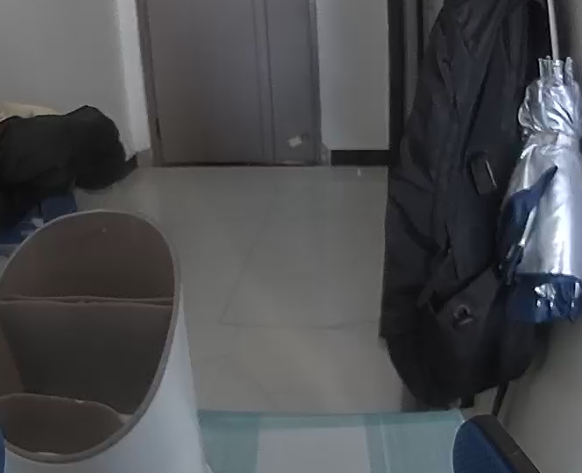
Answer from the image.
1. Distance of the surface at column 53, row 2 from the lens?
1.77 m.
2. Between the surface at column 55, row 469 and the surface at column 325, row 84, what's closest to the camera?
The surface at column 55, row 469.
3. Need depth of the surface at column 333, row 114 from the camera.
2.52 m.
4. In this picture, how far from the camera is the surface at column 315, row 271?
1.56 m.
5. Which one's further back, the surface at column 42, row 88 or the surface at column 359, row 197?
The surface at column 359, row 197.
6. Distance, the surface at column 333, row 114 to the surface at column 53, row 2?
1.36 m.
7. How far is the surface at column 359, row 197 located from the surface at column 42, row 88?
1.29 m.
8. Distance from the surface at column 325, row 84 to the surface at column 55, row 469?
2.42 m.
